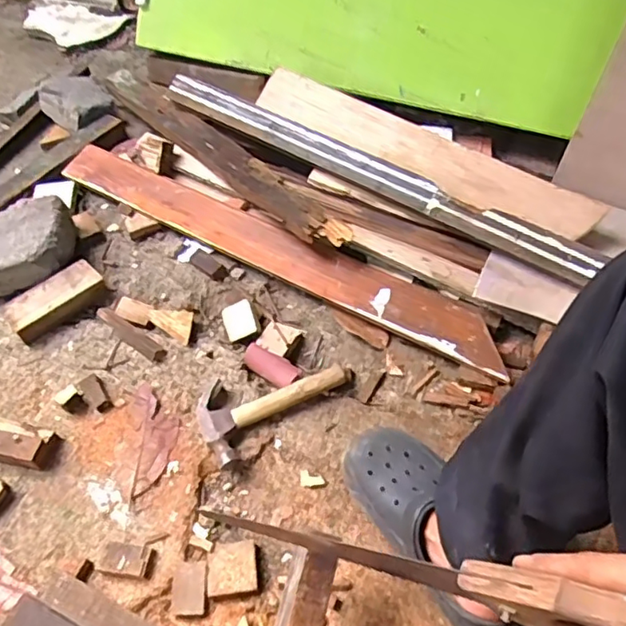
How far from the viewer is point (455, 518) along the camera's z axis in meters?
0.631

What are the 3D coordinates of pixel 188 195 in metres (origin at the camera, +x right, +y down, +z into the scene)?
(-0.224, -0.213, 1.064)

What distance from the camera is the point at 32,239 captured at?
0.945 metres

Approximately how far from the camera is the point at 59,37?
141.5 cm

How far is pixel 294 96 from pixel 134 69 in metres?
0.519

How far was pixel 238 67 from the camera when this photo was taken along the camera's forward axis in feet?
3.905

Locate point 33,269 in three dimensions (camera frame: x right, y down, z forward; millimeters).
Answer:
(-452, -70, 954)

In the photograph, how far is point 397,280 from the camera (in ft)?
3.045

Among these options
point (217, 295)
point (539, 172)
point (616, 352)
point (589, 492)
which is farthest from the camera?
point (539, 172)

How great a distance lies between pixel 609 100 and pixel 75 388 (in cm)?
92.4

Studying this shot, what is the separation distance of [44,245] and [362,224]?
1.689ft

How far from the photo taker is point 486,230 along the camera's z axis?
2.950 ft

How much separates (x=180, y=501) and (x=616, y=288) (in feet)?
2.014

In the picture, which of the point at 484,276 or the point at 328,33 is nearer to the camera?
the point at 484,276

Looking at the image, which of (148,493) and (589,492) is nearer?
(589,492)

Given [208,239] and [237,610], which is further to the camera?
[208,239]

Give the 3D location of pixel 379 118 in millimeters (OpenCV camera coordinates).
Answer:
(114, -331, 1004)

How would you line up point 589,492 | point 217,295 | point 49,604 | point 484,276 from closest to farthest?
point 589,492 → point 49,604 → point 484,276 → point 217,295

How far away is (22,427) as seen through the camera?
83.6 cm

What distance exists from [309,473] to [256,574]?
14.4cm

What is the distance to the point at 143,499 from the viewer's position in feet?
2.569

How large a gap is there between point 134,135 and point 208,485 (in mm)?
761

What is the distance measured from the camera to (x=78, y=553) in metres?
0.746
